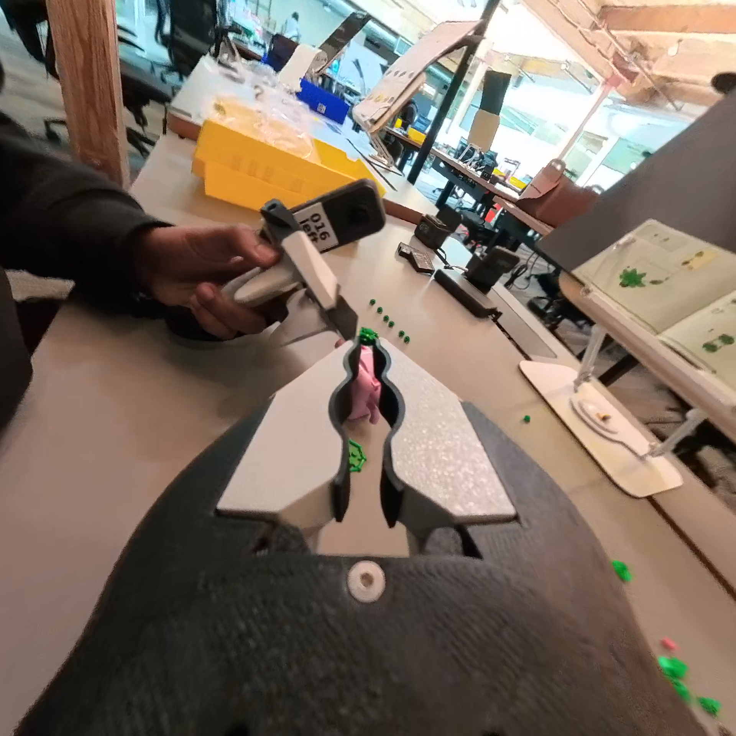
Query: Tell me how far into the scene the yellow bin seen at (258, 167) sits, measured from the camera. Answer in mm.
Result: 460 mm.
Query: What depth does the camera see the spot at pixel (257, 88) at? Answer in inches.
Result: 21.2 in.
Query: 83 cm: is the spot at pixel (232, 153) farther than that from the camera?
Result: No.
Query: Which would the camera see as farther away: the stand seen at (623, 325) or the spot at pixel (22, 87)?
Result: The spot at pixel (22, 87).
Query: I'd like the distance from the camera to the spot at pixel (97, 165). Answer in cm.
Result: 148.8 cm.
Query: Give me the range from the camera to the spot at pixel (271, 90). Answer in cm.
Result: 55.8 cm.
